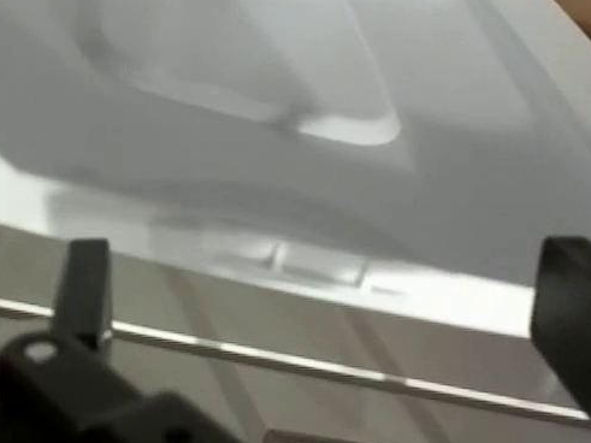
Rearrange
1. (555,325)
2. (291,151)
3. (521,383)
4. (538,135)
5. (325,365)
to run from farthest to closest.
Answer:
(521,383)
(325,365)
(538,135)
(291,151)
(555,325)

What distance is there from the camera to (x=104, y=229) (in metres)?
0.201

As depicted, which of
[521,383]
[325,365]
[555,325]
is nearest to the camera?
[555,325]

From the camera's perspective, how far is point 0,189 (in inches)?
7.60

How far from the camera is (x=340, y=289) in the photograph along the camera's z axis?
220mm

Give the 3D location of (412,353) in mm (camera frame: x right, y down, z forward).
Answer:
(48, 55, 386)

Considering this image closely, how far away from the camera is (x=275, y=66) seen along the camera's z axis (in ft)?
0.959

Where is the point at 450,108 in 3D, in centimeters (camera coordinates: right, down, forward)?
(5.3, -3.9, 31.6)

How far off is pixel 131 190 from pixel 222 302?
16.3 cm

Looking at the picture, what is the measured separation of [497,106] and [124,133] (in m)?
0.157

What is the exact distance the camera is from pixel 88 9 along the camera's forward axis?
27.3 centimetres

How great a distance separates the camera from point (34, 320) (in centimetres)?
31.0

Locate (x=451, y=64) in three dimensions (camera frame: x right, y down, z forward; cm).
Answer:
(5.8, -6.0, 34.7)

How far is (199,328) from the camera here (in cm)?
34.7

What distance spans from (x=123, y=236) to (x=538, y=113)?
19.0cm

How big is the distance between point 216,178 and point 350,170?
47 millimetres

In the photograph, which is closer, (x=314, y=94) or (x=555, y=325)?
(x=555, y=325)

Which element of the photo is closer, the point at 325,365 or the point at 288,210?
the point at 288,210

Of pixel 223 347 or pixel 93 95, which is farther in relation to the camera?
pixel 223 347

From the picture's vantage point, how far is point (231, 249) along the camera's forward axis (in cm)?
20.9

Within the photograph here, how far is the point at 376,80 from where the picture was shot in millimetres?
311

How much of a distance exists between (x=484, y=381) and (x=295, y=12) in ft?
0.573

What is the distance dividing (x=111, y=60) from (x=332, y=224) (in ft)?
0.273
